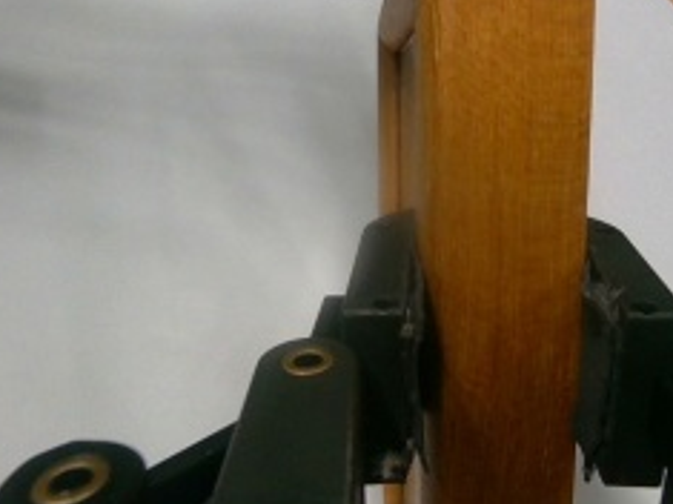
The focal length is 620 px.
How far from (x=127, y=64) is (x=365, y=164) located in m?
0.14

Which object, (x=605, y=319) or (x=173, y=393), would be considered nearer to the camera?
(x=605, y=319)

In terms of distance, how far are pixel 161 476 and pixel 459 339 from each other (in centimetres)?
3.9

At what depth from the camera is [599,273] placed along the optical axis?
8.1cm

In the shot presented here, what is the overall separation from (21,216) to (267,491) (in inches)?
10.64

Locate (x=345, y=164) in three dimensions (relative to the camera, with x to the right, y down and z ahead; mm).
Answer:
(6, -44, 318)

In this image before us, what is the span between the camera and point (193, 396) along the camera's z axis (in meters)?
0.24

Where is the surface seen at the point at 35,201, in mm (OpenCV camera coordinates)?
(-131, -22, 296)

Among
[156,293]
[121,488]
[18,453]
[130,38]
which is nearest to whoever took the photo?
[121,488]

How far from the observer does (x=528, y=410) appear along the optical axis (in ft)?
0.28

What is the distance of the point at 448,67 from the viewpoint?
0.08 metres

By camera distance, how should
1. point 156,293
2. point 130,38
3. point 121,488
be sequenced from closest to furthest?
point 121,488
point 156,293
point 130,38

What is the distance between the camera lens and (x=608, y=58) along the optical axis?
38.7cm

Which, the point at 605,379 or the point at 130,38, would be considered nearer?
the point at 605,379

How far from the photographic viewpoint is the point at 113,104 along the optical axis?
337 millimetres

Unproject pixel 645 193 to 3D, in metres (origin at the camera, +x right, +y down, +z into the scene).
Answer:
(0.167, -0.032, 0.316)

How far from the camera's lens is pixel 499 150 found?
7.8cm

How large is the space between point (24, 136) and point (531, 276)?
301 mm

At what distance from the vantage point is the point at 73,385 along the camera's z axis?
0.24 m

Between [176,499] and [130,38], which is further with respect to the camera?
[130,38]

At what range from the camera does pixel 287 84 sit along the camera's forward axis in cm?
35.4

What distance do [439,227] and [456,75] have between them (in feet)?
0.07

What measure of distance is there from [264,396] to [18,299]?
228mm
